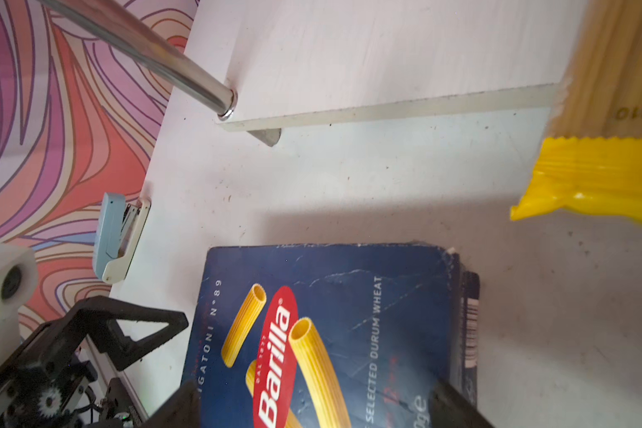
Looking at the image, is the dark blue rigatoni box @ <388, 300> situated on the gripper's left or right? Right
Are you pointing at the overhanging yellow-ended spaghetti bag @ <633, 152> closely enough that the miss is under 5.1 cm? No
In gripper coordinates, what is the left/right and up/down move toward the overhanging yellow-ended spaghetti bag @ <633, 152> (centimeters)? Right 9 cm, up 7 cm
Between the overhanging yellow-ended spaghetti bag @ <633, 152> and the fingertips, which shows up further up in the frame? The overhanging yellow-ended spaghetti bag @ <633, 152>
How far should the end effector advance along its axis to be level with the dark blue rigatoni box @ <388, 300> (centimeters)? Approx. 4 cm
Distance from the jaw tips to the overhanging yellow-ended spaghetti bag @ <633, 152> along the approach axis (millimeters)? Approx. 17 mm
